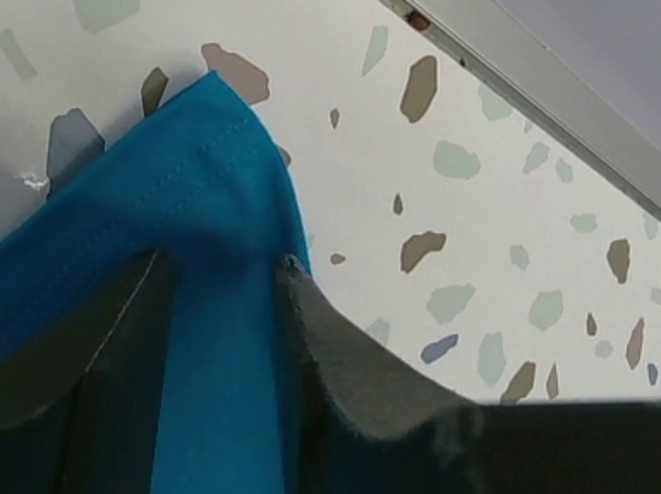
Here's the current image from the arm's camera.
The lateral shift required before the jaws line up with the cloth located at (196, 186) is 5 millimeters left.
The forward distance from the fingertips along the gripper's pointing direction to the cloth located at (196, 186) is 15 millimeters.
